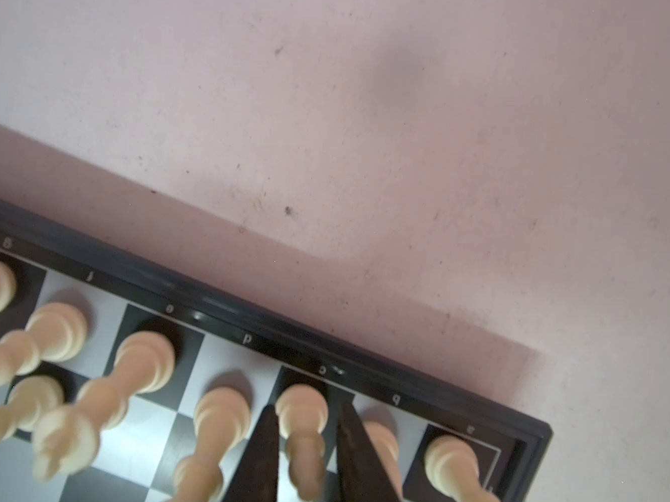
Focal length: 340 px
1. Could you figure out which of point (x=612, y=450) and point (x=454, y=103) is farther away?
point (x=612, y=450)
2. In this picture, how far from the camera is point (x=249, y=341) (millimetres)? No need to be exact.
113
3. Okay, point (x=528, y=343) versus point (x=69, y=25): which one's closer to the camera?
point (x=69, y=25)
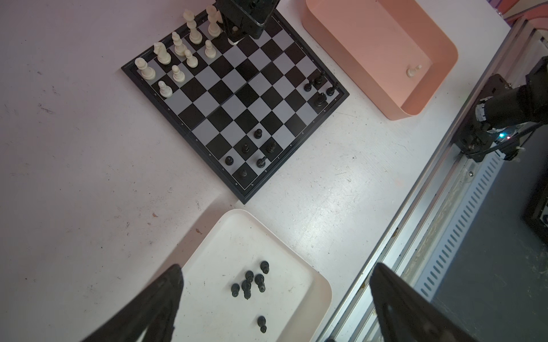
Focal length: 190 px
4. In this picture, how far from the camera is point (x=463, y=73) (millimetres)? No need to be exact.
415
